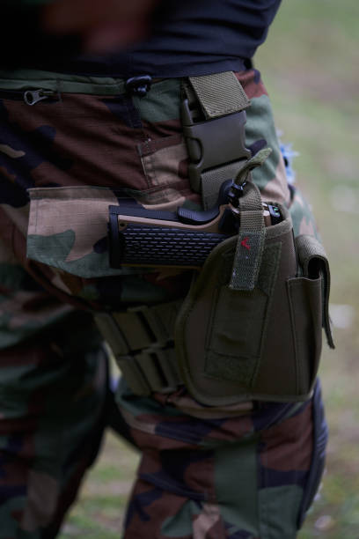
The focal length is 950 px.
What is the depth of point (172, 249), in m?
0.764
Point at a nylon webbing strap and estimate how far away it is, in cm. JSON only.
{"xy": [249, 227], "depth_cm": 75.5}
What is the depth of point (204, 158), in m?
0.772
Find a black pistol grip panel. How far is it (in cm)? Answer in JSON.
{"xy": [164, 246], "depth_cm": 76.1}
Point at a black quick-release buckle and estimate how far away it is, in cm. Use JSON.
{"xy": [213, 142], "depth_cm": 77.3}
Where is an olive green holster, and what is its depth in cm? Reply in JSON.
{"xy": [256, 317], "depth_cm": 79.7}
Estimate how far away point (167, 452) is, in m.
0.859
